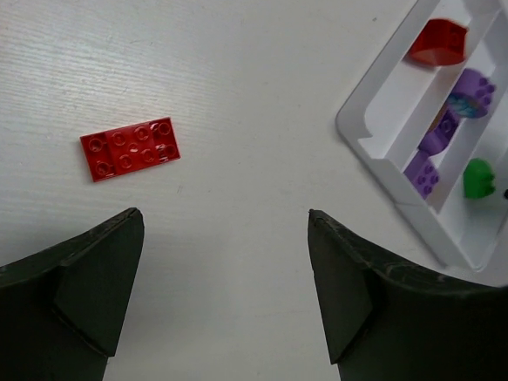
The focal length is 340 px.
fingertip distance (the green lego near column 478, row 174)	0.416 meters.
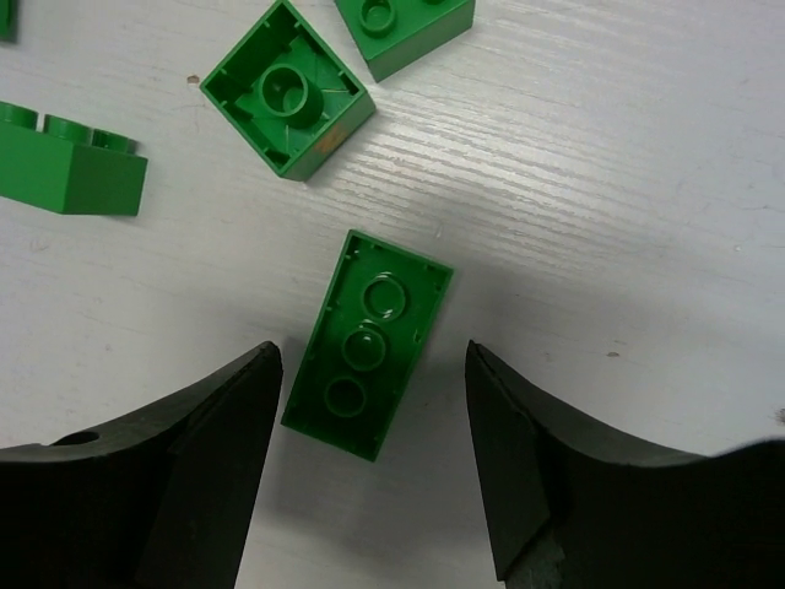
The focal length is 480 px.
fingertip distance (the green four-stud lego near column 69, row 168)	0.096 meters.
